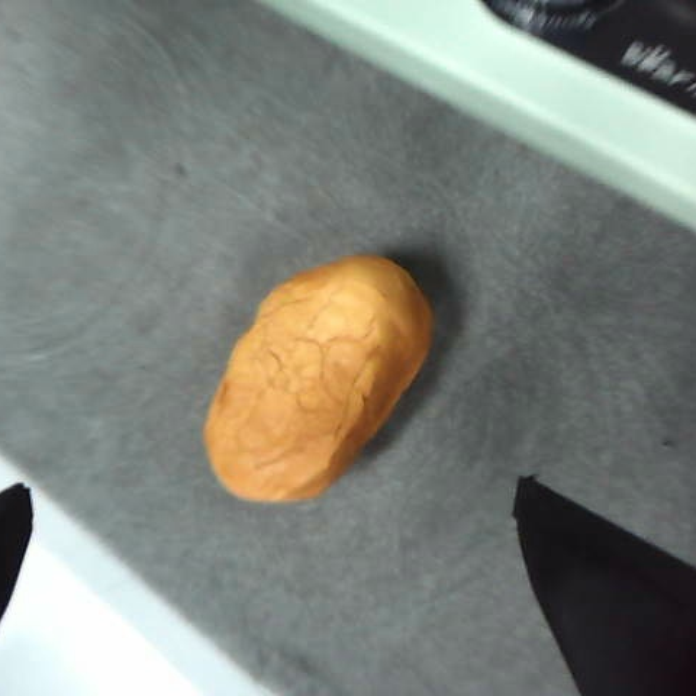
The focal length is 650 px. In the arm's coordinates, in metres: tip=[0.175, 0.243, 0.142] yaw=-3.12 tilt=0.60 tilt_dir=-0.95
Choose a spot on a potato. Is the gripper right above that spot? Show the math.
Potato: at (337, 341)
Going straight down, the gripper lands at: (393, 466)
Error right in the image ≈ -0.007 m
Error up in the image ≈ 0.040 m
Image right, in the arm's axes = (cos(yaw), sin(yaw)) = (cos(-3.12), sin(-3.12)) = (-1.000, -0.022)
Image up, in the arm's axes = (-sin(yaw), cos(yaw)) = (0.022, -1.000)
Move = error right × image right + error up × image up = -0.007 × (-1.000, -0.022) + 0.040 × (0.022, -1.000) = (0.008, -0.040) m
New position = tip + move = (0.175, 0.243) + (0.008, -0.040) = (0.183, 0.203) m
Length of the move = √(0.008² + (-0.040)²) = 0.041 m
Lined up (within 0.02 m)? 0.041 ≥ 0.02, so no
